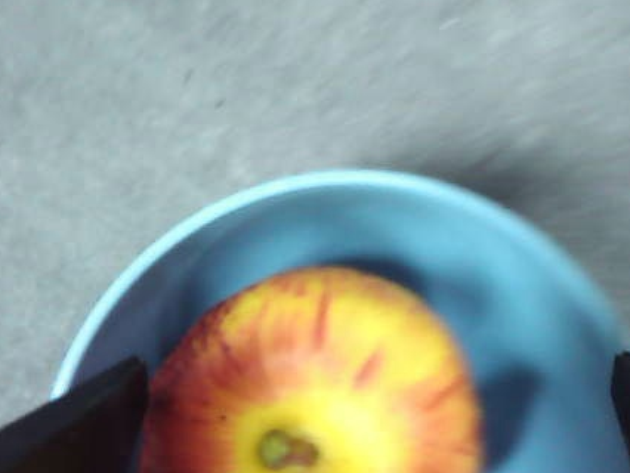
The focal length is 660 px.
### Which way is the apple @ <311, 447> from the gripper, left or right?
Left.

